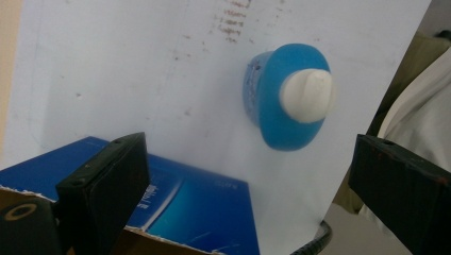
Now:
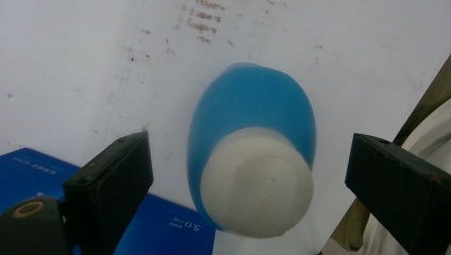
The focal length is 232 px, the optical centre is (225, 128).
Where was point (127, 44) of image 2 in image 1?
[172, 47]
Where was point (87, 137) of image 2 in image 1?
[141, 123]
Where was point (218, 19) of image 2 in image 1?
[241, 24]
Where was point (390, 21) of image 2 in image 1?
[367, 18]
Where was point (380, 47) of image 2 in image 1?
[361, 37]
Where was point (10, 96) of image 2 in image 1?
[78, 95]
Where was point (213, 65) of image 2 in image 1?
[239, 59]
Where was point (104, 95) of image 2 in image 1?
[154, 88]
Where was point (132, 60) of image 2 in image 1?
[176, 59]
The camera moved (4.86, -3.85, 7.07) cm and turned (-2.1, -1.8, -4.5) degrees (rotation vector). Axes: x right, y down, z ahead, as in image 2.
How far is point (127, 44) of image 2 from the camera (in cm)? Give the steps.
In image 1: (172, 47)
Lens distortion: small
Without the rotation = (172, 47) rotated by (2.1, 1.8, 4.5) degrees = (186, 34)
Parallax in x = 186 − 127 = 59 px
Pixels from centre = 186 − 225 = -39 px
Depth = (focal length × move right − pixels from centre × move ahead) / parallax = (232 × 4.86 − (-39) × 7.07) / 59 = (1127.52 − (-275.73)) / 59 = 1403.25 / 59 = 23.8 cm
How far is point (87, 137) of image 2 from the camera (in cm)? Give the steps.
In image 1: (141, 123)
Lens distortion: small
Without the rotation = (141, 123) rotated by (2.1, 1.8, 4.5) degrees = (150, 108)
Parallax in x = 150 − 87 = 63 px
Pixels from centre = 150 − 225 = -75 px
Depth = (focal length × move right − pixels from centre × move ahead) / parallax = (232 × 4.86 − (-75) × 7.07) / 63 = (1127.52 − (-530.25)) / 63 = 1657.77 / 63 = 26.3 cm
